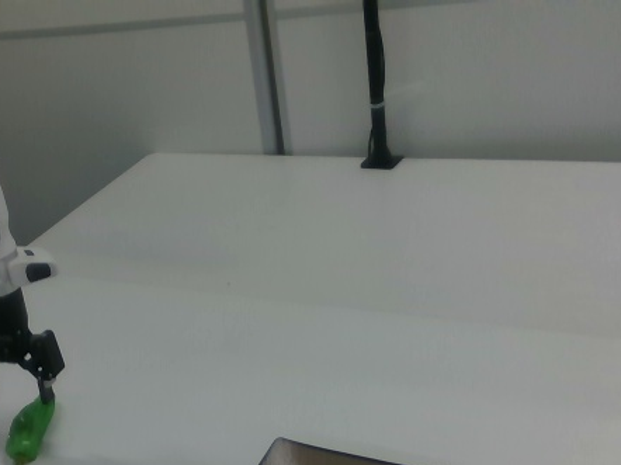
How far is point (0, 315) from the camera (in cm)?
108.4
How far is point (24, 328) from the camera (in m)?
1.116
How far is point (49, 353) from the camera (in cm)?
111.6
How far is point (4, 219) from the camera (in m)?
1.053
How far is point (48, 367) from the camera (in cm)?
111.9
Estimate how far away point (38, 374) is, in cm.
113.1
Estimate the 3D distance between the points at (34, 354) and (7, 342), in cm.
4.2
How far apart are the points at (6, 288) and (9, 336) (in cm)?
7.8
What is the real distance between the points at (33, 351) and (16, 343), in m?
0.035
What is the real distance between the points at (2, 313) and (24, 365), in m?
0.082
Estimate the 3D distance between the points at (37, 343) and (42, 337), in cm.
1.1
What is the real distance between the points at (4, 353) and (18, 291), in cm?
8.5
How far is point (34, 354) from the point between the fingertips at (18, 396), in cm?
7.4
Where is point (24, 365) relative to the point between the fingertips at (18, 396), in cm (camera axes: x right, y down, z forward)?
2.0, -4.5, -5.6
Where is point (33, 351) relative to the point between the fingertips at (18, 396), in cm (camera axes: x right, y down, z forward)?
2.6, -6.3, -3.4
